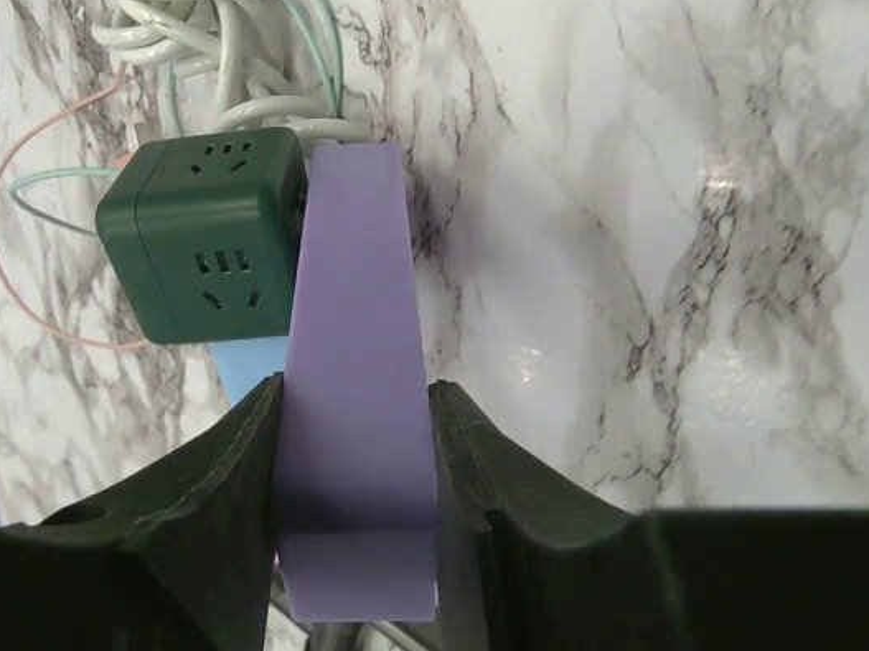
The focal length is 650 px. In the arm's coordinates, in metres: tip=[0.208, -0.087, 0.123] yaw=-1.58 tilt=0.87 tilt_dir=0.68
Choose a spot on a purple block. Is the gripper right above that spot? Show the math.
Purple block: pixel (353, 491)
Spot straight below the gripper: (559, 310)
Gap right in the image ≈ 0.019 m (as if seen from straight overhead; perspective puts the point's pixel left of the landing spot)
Gap up in the image ≈ -0.005 m
Image right, in the arm's axes = (cos(yaw), sin(yaw)) = (cos(-1.58), sin(-1.58)) = (-0.009, -1.000)
Image up, in the arm's axes = (-sin(yaw), cos(yaw)) = (1.000, -0.009)
Move = gap right × image right + gap up × image up = 0.019 × (-0.009, -1.000) + (-0.005) × (1.000, -0.009) = (-0.005, -0.019) m
Target = tip + move = (0.208, -0.087) + (-0.005, -0.019) = (0.203, -0.106) m
Distance to move = √((-0.005)² + (-0.019)²) = 0.01965 m
Lined up (within 0.02 m)? 0.01965 < 0.02, so yes
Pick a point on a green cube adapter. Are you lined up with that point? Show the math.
Green cube adapter: pixel (200, 215)
Spot straight below the gripper: (559, 310)
Gap right in the image ≈ -0.070 m
Gap up in the image ≈ 0.037 m
Image right, in the arm's axes = (cos(yaw), sin(yaw)) = (cos(-1.58), sin(-1.58)) = (-0.009, -1.000)
Image up, in the arm's axes = (-sin(yaw), cos(yaw)) = (1.000, -0.009)
Move = gap right × image right + gap up × image up = -0.070 × (-0.009, -1.000) + 0.037 × (1.000, -0.009) = (0.038, 0.070) m
Target = tip + move = (0.208, -0.087) + (0.038, 0.070) = (0.246, -0.017) m
Distance to move = √(0.038² + 0.070²) = 0.080 m
Lined up (within 0.02 m)? 0.080 ≥ 0.02, so no
